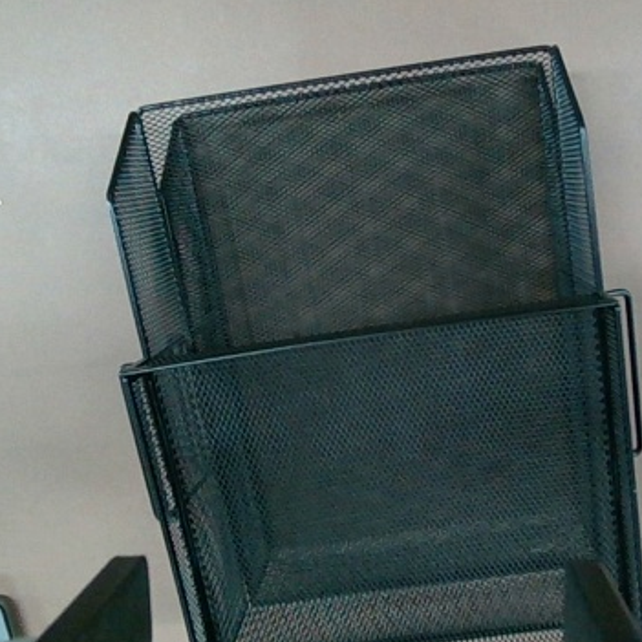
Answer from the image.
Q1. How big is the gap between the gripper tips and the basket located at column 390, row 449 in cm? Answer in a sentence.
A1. The gap between the jaw tips and the basket is about 34.8 centimeters.

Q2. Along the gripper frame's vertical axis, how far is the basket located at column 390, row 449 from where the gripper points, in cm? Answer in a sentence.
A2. The up/down offset of the basket located at column 390, row 449 from the tool axis, in the end effector's frame, is 7.2 centimeters down.

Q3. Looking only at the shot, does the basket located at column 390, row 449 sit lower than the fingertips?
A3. No.

